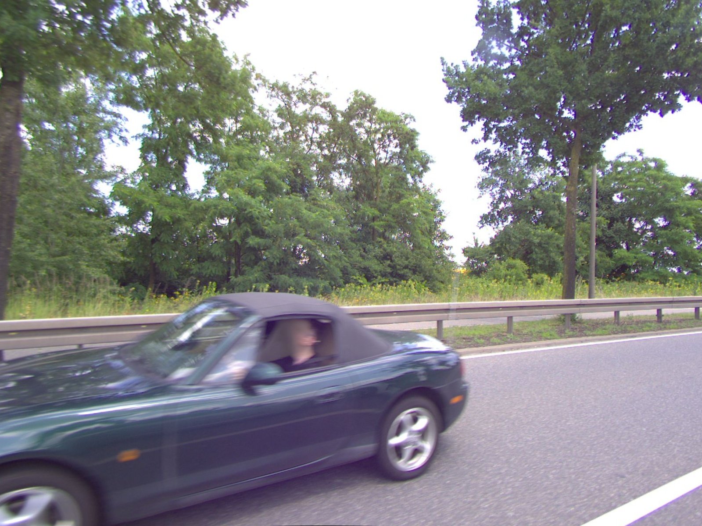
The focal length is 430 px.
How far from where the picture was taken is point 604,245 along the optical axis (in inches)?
1387

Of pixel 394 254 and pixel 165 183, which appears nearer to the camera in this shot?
pixel 165 183

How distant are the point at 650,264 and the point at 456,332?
36159 millimetres

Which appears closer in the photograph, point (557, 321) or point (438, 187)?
point (557, 321)

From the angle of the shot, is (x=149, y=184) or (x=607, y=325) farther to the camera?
(x=149, y=184)

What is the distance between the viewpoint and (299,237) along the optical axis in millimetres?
15298

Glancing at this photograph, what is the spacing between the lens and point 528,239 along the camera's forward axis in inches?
1117

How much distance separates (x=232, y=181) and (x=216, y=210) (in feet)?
4.34

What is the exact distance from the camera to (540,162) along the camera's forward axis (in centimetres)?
1154

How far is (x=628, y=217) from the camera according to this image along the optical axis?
34.0 meters

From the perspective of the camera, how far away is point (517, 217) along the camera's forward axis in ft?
99.7

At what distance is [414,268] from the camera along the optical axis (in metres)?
24.4

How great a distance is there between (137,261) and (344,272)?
9.50 metres

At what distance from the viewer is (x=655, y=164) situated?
116ft

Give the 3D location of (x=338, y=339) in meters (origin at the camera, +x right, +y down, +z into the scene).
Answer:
(-0.13, 0.75, 4.34)

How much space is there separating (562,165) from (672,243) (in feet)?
81.6

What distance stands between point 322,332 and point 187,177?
1658 centimetres

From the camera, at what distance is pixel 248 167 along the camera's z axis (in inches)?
739

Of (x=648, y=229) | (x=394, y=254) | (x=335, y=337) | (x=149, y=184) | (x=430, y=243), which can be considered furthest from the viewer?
(x=648, y=229)

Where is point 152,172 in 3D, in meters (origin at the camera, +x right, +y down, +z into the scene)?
(-8.29, -3.62, 17.56)

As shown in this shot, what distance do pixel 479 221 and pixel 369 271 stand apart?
14876 millimetres

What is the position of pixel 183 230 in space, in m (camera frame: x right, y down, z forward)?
(-6.54, -1.21, 16.51)

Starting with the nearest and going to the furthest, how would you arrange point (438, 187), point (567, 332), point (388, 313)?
1. point (388, 313)
2. point (567, 332)
3. point (438, 187)
